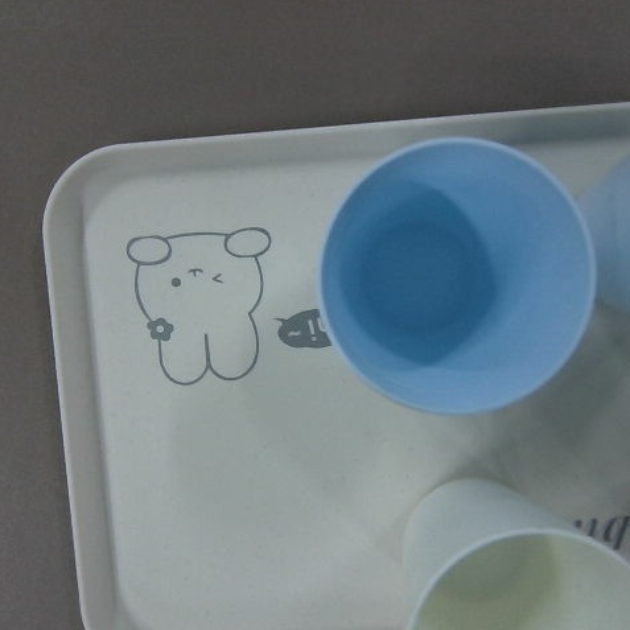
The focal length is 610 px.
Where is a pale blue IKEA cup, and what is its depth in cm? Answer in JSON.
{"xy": [458, 267], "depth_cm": 25.0}
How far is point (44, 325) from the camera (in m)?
0.258
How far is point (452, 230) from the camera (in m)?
0.247
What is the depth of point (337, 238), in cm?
18.9
